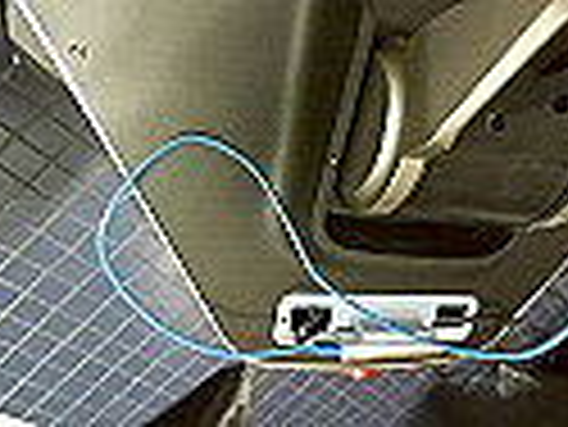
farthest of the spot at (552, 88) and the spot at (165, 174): The spot at (165, 174)
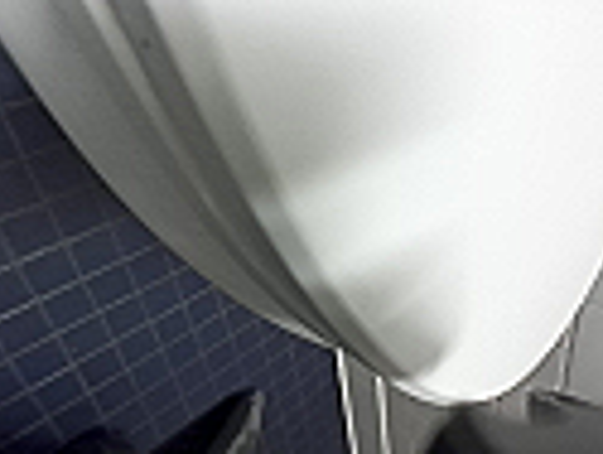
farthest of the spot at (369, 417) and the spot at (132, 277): The spot at (369, 417)
